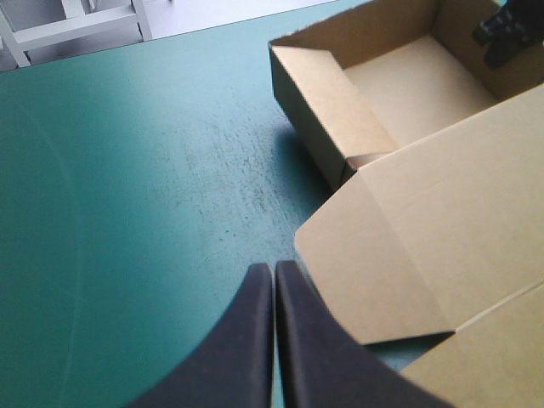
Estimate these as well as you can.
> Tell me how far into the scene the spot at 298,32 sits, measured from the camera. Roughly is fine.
About 53 cm.
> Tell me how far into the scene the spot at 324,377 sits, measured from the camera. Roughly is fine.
About 6 cm.
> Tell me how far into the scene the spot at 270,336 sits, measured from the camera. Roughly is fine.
About 10 cm.
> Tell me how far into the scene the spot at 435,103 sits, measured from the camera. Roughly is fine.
About 57 cm.
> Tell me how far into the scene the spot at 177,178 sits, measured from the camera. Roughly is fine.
About 56 cm.
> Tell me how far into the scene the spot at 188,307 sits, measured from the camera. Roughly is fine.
About 46 cm.
